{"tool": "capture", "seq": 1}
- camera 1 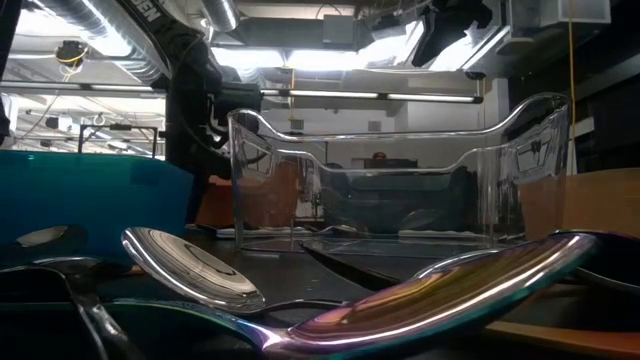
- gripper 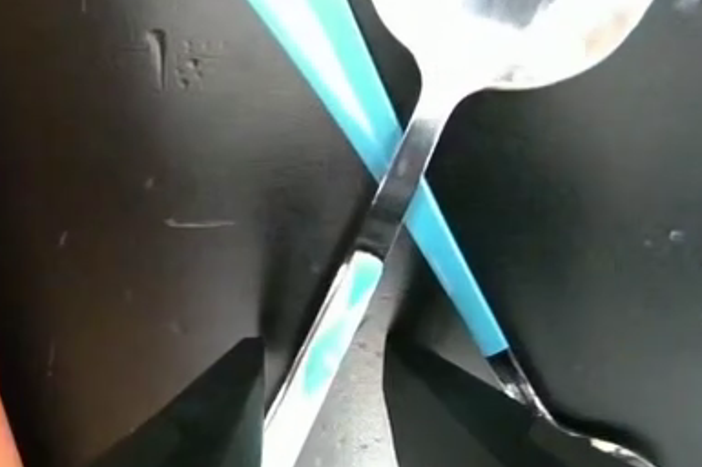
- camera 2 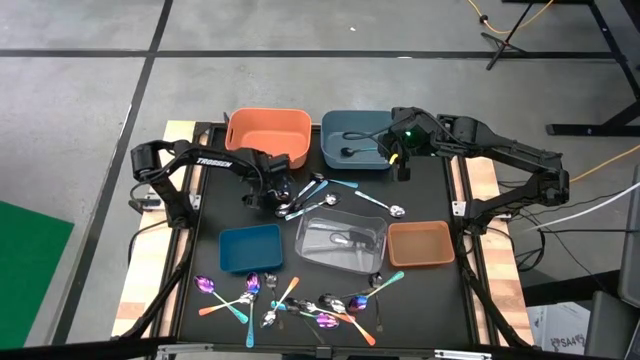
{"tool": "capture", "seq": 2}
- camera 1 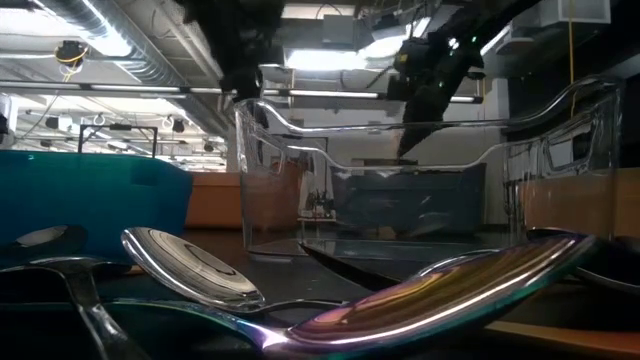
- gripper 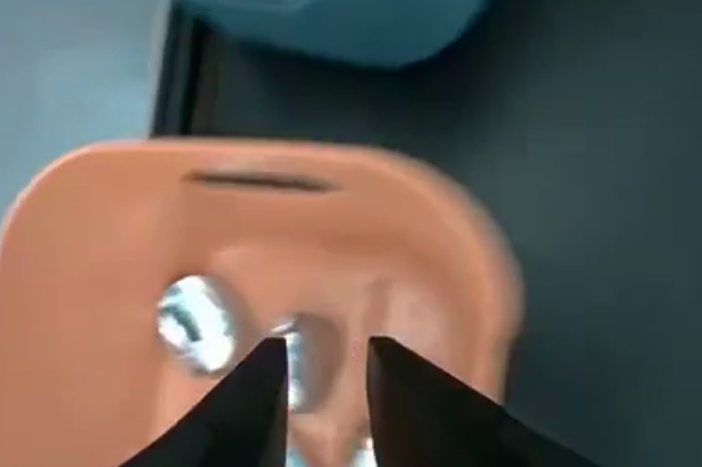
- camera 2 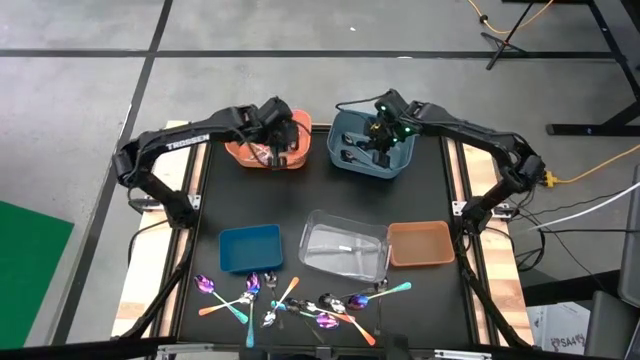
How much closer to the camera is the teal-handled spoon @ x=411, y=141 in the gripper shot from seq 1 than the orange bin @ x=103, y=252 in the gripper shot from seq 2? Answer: 176 mm
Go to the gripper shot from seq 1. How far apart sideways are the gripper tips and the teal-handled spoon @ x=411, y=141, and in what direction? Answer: right 13 mm
